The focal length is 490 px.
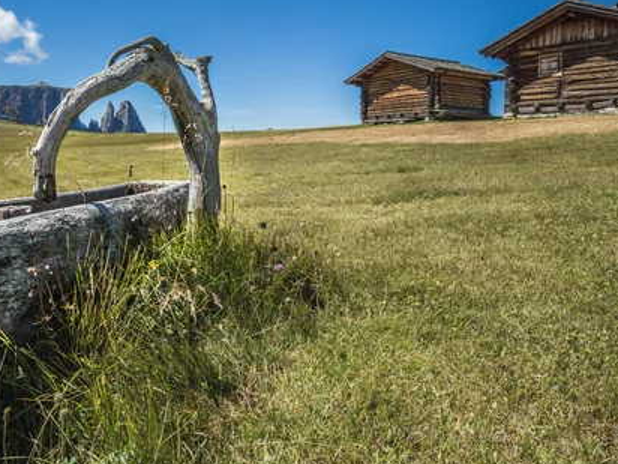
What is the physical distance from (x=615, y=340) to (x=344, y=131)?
26.6m

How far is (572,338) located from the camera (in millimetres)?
3307

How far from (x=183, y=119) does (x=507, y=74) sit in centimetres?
2623

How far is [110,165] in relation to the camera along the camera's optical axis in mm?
19861

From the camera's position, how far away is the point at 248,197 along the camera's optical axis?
10.9m

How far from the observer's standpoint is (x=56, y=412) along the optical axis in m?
2.42

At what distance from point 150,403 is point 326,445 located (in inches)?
32.8

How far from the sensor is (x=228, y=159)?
65.3ft

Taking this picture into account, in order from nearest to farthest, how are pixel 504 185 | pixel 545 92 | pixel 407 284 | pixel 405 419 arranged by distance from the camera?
1. pixel 405 419
2. pixel 407 284
3. pixel 504 185
4. pixel 545 92

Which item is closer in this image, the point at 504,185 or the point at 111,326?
the point at 111,326

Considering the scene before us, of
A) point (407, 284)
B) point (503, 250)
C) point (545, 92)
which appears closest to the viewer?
point (407, 284)

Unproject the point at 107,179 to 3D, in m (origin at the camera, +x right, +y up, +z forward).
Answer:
(-6.36, 1.66, 15.22)

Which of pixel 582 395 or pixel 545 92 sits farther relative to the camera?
pixel 545 92

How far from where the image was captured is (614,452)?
7.43 feet

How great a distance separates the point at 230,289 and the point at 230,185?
9990 millimetres

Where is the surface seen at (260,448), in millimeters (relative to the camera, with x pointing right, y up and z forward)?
(-226, -985, 2263)

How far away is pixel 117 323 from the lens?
9.18 feet

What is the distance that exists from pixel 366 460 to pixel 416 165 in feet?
42.1

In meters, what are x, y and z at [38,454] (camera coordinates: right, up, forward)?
(-1.22, -0.99, 2.18)

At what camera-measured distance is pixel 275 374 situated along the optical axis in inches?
110

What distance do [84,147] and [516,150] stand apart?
82.9 ft

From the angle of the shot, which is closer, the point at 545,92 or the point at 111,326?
the point at 111,326

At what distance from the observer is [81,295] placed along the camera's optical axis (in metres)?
2.76
